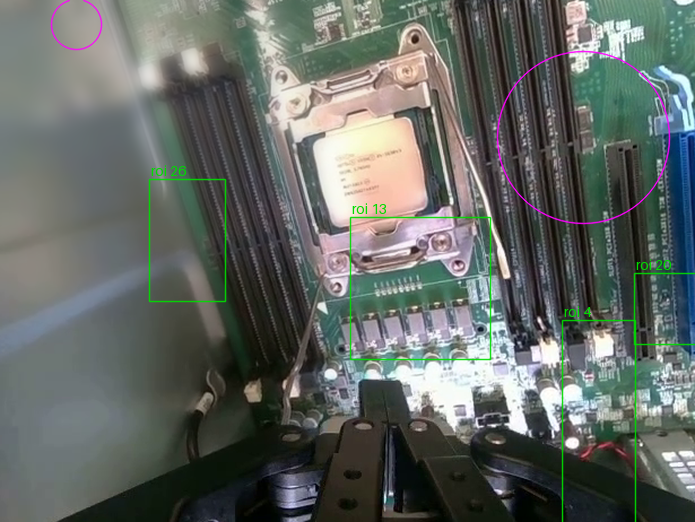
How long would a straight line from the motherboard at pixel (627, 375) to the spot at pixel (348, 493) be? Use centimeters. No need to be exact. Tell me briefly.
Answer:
Approximately 17 centimeters.
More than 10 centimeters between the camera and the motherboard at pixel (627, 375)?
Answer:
yes
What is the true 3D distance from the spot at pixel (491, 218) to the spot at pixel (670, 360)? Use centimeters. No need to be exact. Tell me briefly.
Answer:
10 centimeters or so.
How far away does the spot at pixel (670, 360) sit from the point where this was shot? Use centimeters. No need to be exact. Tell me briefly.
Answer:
Maybe 19 centimeters.
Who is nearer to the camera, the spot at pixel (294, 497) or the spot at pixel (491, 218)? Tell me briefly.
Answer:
Closer: the spot at pixel (294, 497)
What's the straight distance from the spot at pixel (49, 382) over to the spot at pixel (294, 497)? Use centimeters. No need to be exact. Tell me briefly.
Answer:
Roughly 9 centimeters in a straight line.
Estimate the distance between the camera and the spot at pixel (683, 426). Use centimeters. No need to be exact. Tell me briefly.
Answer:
About 20 centimeters.
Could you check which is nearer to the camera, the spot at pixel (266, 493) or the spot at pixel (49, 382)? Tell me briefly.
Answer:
The spot at pixel (266, 493), I think.
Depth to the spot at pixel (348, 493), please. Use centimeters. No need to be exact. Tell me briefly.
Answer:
Estimated at 8 centimeters.
